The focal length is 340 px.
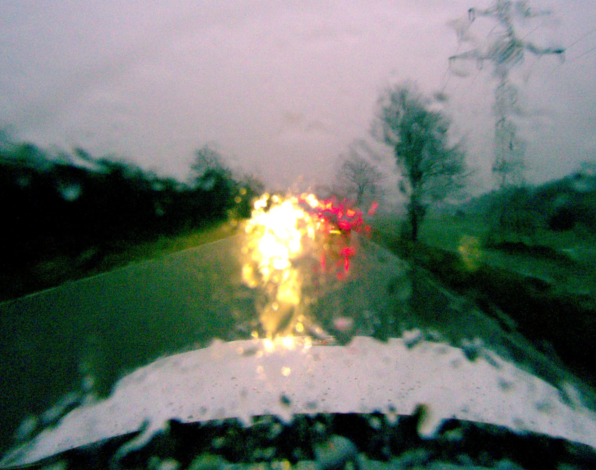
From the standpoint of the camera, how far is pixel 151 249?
13681 mm

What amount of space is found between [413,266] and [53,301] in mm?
7761

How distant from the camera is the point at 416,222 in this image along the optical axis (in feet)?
79.6

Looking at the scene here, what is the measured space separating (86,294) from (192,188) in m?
26.9

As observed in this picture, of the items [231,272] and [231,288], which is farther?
[231,272]

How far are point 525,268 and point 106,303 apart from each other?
29.1 metres

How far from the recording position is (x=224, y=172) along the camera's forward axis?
41.4m

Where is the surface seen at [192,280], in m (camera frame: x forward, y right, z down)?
(7.82, -2.32, 0.97)

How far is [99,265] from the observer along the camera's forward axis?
983 cm

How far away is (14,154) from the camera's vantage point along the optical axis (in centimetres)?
1671

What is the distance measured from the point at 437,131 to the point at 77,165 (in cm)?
1920

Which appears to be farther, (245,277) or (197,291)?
(245,277)

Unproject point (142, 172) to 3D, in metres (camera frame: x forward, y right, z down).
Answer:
(24.95, -11.14, -4.54)

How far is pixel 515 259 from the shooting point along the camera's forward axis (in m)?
30.1

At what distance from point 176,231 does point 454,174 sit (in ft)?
61.0

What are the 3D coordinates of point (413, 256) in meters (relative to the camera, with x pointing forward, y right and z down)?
(10.39, 3.63, 0.66)

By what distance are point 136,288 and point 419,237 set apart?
21079 mm

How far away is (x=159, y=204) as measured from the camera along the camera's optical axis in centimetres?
2110

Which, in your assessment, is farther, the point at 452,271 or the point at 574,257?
the point at 574,257

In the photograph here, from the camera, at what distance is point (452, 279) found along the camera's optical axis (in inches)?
274

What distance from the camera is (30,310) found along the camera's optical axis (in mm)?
5687

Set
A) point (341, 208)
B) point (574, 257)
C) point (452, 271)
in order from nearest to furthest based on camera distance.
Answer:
1. point (452, 271)
2. point (341, 208)
3. point (574, 257)

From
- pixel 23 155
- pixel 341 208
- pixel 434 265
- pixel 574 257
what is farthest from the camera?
pixel 574 257
